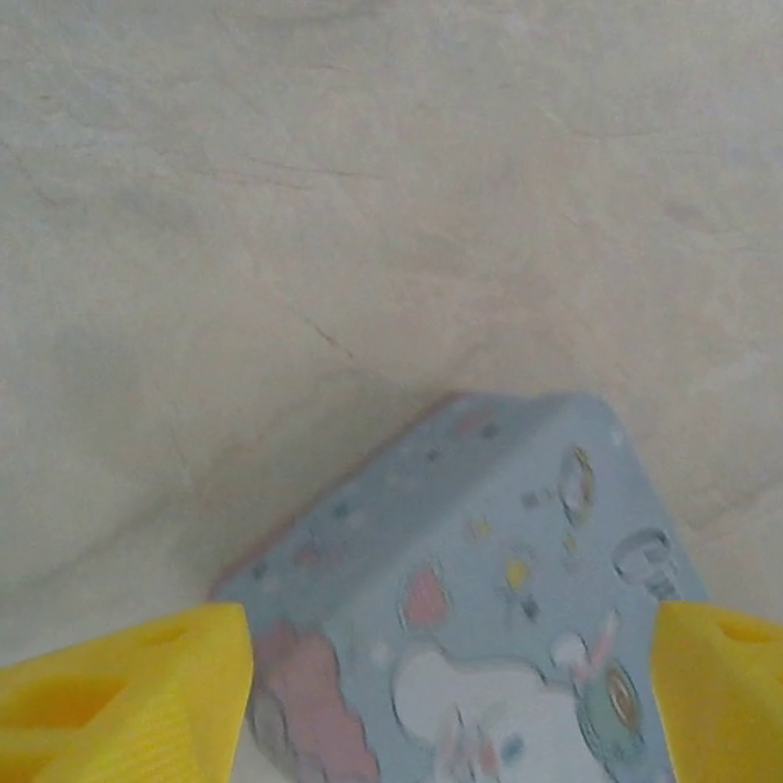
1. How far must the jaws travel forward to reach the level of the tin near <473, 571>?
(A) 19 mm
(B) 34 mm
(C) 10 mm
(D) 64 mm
(D) 64 mm
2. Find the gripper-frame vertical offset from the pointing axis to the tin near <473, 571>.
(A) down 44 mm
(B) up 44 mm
(A) down 44 mm
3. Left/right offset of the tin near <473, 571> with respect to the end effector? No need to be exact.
right 7 mm
